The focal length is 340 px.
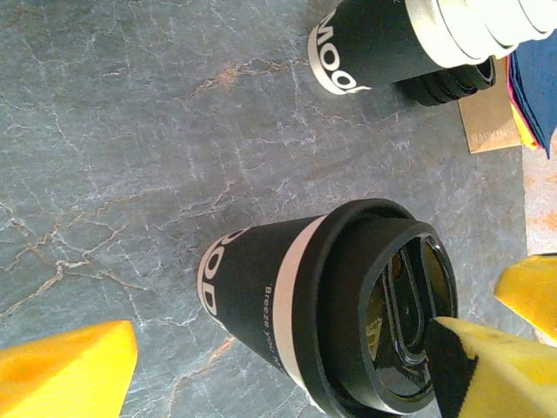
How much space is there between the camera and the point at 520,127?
0.393 meters

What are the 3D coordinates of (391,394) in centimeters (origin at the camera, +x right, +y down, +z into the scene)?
(4.0, 6.3, 11.6)

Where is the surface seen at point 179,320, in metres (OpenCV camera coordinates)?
(-0.057, 0.066, 0.204)

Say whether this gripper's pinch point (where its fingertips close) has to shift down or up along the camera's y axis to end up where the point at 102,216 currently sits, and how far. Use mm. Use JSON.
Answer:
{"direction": "up", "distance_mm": 31}

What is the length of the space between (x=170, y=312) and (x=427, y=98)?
0.307m

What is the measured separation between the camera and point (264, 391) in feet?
0.781

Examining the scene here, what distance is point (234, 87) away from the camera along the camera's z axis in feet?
0.767

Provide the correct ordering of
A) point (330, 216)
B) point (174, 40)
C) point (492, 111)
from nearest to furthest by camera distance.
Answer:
1. point (330, 216)
2. point (174, 40)
3. point (492, 111)

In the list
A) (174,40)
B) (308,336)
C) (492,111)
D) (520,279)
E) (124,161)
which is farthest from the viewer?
(492,111)

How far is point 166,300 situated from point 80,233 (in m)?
0.060

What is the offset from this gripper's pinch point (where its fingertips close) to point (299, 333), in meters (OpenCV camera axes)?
(0.007, 0.007, 0.021)

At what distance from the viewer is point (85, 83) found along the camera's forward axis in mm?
179

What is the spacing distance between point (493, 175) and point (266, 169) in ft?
1.319

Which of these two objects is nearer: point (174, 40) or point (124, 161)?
point (124, 161)

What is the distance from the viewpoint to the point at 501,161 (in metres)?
0.511

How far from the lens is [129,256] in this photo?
0.188 m

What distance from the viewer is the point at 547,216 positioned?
585 millimetres

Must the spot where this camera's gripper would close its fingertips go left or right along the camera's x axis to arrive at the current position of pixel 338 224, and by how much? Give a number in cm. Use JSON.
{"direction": "right", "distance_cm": 2.2}

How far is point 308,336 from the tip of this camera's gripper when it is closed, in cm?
2.2

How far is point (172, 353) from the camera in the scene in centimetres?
20.1

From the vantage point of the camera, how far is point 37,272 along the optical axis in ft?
0.535

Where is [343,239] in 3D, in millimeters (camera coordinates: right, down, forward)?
(25, 11, 125)

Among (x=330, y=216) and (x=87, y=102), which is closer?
(x=330, y=216)

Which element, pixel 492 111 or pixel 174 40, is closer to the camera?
pixel 174 40

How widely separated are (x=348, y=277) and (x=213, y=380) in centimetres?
14.8

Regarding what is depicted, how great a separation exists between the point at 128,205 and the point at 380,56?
187 millimetres

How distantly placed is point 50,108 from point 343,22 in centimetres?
19.4
